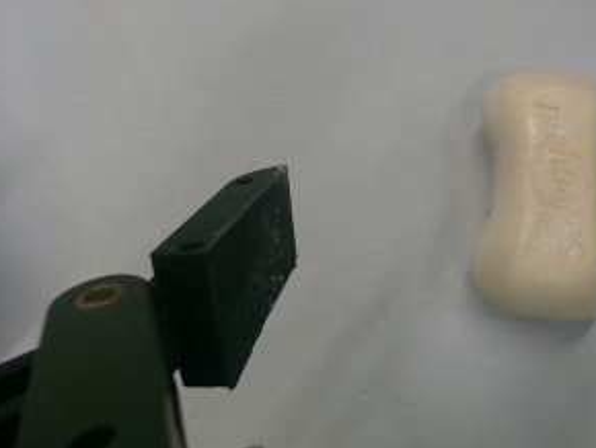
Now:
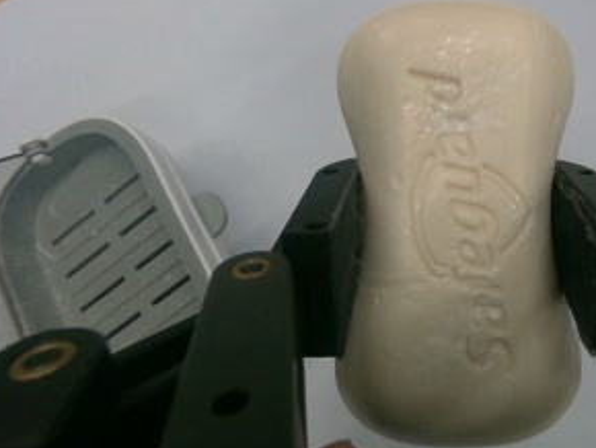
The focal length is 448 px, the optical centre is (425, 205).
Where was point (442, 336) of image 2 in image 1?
moved
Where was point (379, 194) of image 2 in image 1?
moved
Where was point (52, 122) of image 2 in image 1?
out of view
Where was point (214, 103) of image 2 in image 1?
out of view
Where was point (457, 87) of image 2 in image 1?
moved
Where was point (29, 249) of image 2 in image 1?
out of view
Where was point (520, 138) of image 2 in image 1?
moved
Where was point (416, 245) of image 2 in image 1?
moved
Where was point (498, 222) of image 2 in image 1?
moved
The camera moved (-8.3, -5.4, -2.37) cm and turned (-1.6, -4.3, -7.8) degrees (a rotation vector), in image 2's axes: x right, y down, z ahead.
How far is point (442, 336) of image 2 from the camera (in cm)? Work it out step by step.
In image 1: it moved, so can't triangulate
Estimated depth ≈ 7.8 cm
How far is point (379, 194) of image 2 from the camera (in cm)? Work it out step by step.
In image 1: it moved, so can't triangulate
Estimated depth ≈ 8.3 cm
